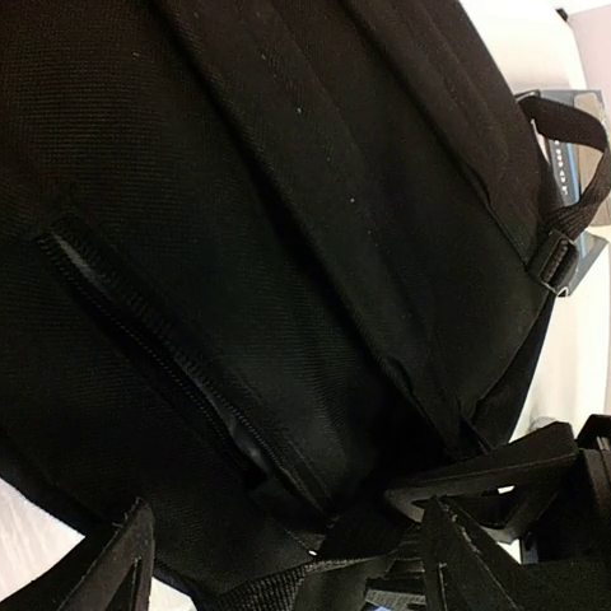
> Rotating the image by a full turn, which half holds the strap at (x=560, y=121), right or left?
right
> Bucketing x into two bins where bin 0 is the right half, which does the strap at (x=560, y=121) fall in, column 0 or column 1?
column 0
